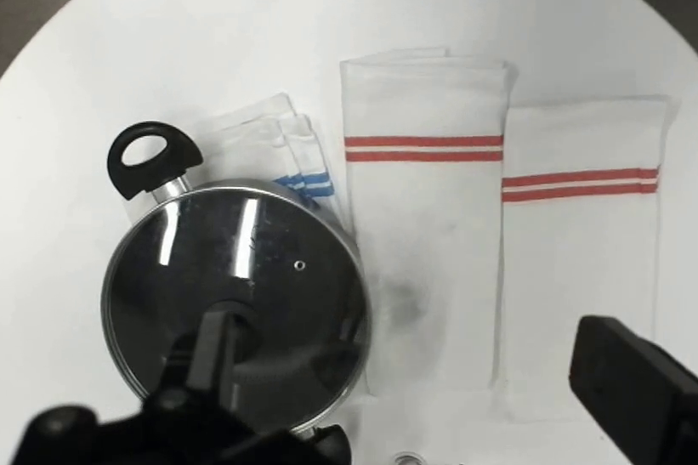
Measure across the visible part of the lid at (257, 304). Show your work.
Physical span ≈ 24.1 cm
Endpoints: (111, 262), (367, 337)
Apparent span = sqrt((367 - 111)^2 + (337 - 262)^2) = 267 px
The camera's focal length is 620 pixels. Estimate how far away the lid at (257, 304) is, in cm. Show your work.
Distance = focal length * physical span / apparent span = 620 * 24.1 / 267 = 56.0 cm
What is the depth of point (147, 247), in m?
0.56
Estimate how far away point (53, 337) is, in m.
0.72
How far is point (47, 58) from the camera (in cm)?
63.1
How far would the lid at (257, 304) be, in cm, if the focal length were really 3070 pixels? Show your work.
Distance = focal length * physical span / apparent span = 3070 * 24.1 / 267 = 277.1 cm
